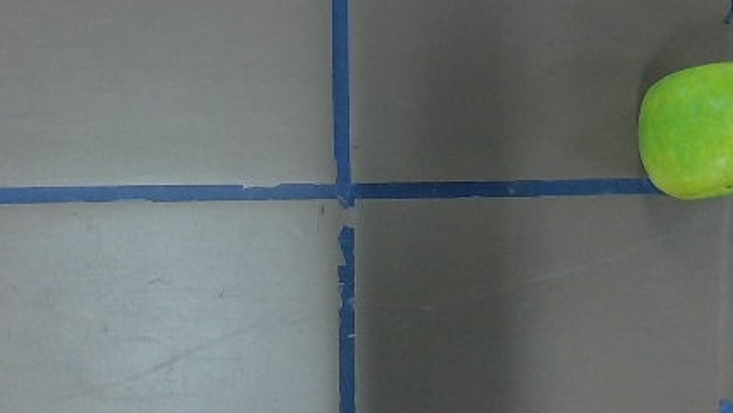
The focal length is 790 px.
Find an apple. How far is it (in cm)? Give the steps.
Location: (718, 124)
Opposite edges: (707, 64), (729, 192)
Apparent size = √((729 - 707)² + (192 - 64)²) = 130 px
Real size ≈ 7.2 cm
Distance from the camera = focal length × real size / apparent size = 790 × 7.2 / 130 = 43.8 cm
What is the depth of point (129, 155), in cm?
49.3
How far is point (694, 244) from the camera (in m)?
0.495
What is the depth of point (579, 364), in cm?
50.0
